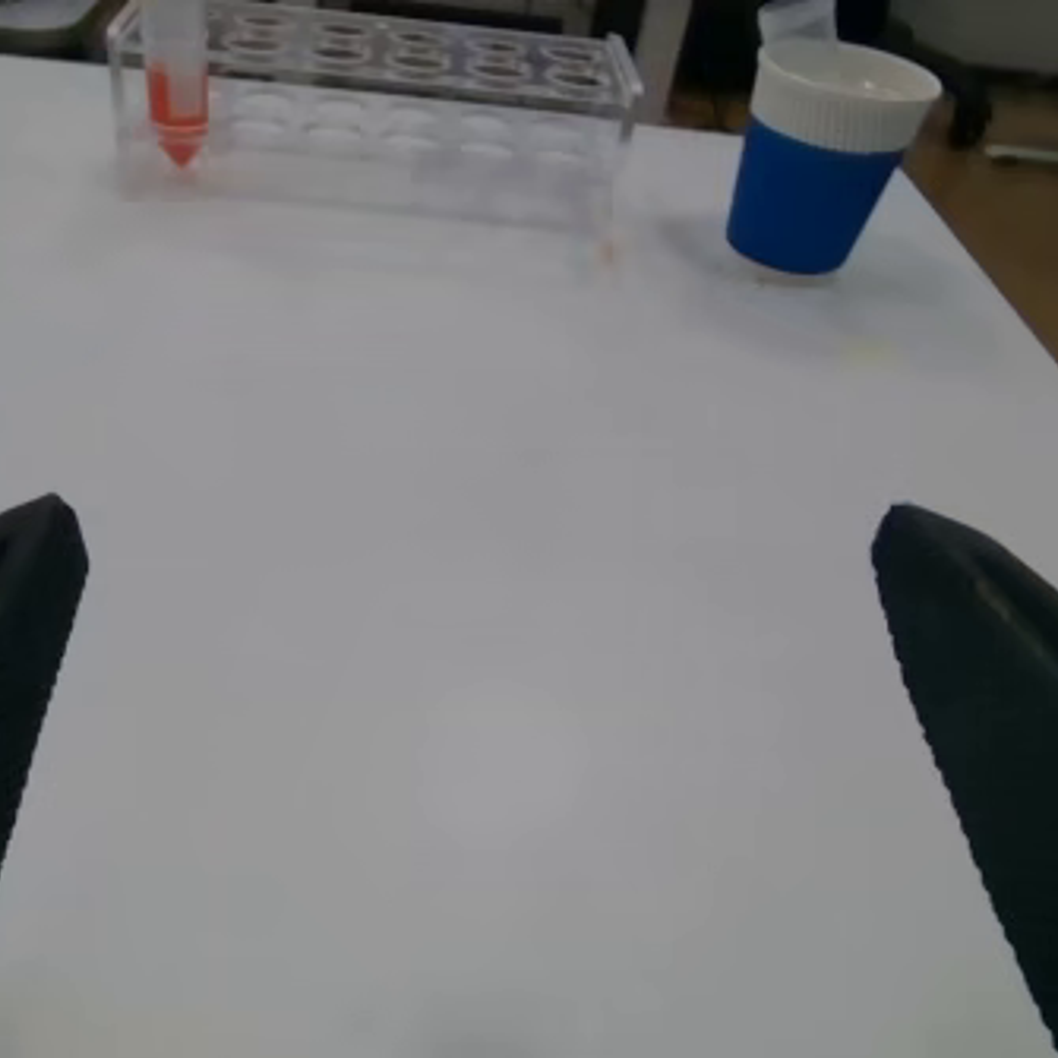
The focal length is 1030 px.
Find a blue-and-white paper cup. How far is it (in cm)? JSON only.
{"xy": [841, 96], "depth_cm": 42.0}
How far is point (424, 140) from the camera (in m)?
0.48
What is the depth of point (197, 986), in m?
0.23
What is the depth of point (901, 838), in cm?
27.3
